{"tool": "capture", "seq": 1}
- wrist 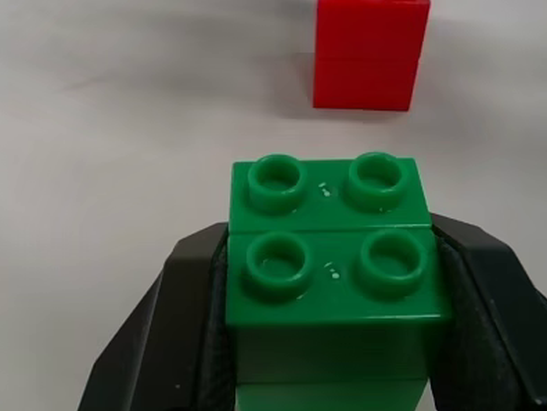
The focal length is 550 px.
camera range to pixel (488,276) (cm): 7.0
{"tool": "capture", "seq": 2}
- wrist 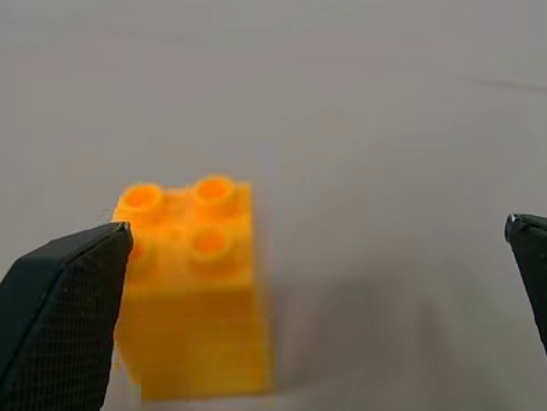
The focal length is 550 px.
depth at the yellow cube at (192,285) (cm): 10.6
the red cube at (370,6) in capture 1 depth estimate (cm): 15.8
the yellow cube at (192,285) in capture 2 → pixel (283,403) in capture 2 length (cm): 4.2
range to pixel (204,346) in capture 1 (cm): 6.3
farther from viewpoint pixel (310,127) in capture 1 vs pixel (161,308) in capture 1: pixel (310,127) in capture 1
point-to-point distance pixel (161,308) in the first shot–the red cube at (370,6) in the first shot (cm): 12.1
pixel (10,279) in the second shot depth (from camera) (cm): 7.2
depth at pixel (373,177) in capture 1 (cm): 9.3
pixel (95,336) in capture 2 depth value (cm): 8.3
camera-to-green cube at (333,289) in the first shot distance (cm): 7.7
